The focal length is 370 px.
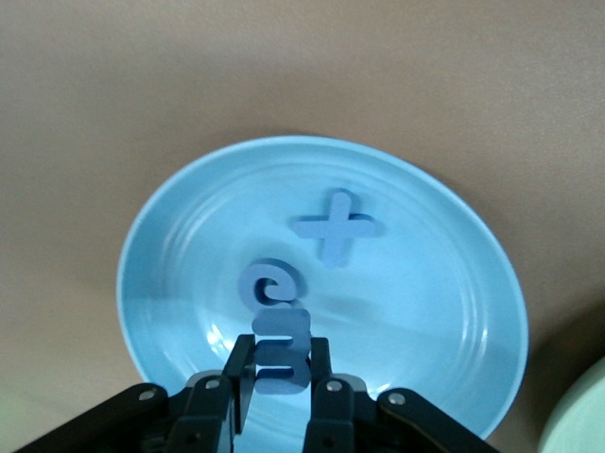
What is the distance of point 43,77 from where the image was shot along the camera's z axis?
0.603 ft

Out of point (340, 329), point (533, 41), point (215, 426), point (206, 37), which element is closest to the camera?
point (215, 426)

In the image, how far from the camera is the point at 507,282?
0.145 metres

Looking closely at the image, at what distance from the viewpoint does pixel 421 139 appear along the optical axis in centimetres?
15.8

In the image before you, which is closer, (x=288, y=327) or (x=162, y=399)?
(x=162, y=399)

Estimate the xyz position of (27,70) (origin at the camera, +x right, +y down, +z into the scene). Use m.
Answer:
(-0.140, -0.081, 0.184)

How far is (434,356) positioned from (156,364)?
0.497 ft

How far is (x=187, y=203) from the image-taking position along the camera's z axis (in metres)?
0.172

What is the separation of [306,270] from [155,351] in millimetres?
99

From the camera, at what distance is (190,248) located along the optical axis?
19.0cm

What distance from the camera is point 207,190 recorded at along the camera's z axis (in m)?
0.169

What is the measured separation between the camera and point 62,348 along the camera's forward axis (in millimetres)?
249

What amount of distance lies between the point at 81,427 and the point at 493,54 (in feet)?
0.609

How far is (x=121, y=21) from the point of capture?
16.6 centimetres

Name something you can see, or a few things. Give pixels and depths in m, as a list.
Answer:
- blue letter (283, 349): 0.146 m

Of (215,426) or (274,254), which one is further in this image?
(274,254)

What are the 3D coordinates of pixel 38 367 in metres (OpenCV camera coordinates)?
(-0.192, 0.099, 0.261)

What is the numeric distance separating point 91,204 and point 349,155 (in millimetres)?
151
